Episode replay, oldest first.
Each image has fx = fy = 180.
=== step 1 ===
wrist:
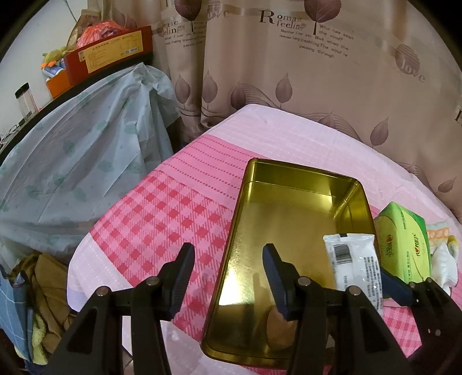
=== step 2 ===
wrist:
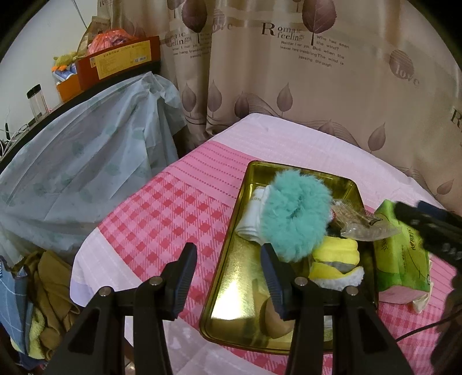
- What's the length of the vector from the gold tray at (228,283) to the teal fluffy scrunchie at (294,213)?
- around 10.8 cm
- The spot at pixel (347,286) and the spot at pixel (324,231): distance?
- around 8.2 cm
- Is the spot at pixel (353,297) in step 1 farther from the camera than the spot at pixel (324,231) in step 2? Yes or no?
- no
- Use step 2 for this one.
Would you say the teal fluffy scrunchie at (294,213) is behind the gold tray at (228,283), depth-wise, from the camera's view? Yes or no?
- no
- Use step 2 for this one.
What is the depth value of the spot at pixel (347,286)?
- around 6.4 cm
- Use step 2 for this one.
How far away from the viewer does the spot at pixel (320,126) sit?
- around 42.3 cm
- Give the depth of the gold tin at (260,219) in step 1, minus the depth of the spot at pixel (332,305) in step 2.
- 17.0 cm
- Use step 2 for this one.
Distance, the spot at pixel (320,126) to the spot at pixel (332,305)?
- around 49.1 cm
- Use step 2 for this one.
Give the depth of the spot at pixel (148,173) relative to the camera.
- around 65.3 cm
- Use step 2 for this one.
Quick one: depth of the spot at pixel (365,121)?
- around 32.3 cm
